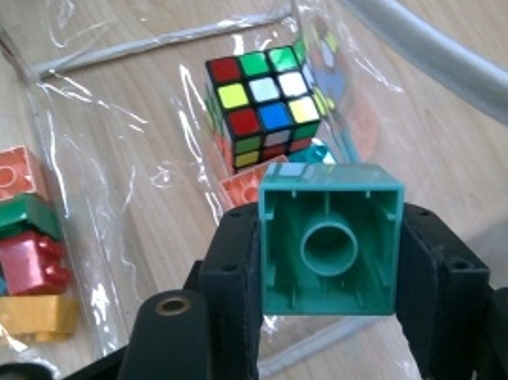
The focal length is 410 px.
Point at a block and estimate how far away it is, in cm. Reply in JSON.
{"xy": [29, 252], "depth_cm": 21.6}
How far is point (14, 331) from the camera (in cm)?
20.5
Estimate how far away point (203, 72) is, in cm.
30.2
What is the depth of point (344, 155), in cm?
30.1
